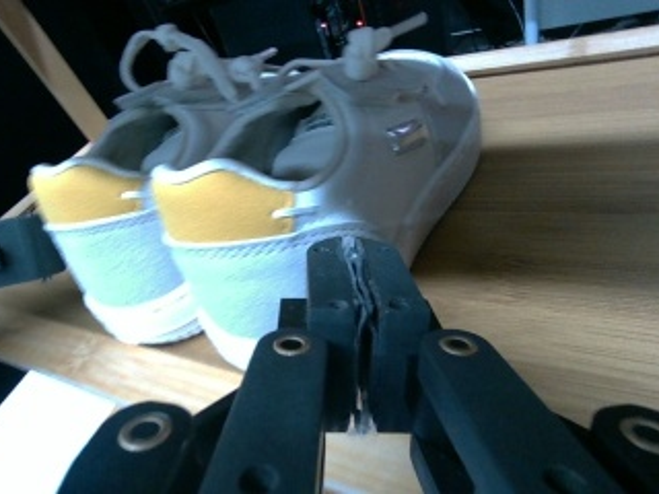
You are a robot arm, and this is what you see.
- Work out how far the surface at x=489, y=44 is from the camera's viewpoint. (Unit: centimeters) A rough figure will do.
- 205 cm
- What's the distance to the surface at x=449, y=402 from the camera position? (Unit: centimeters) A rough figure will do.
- 6 cm
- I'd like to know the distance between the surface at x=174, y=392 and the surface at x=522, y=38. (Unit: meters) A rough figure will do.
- 2.17 m
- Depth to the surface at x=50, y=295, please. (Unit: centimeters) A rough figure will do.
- 21 cm
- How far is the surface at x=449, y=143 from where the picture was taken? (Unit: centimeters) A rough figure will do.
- 15 cm
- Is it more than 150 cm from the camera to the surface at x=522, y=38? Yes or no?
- yes
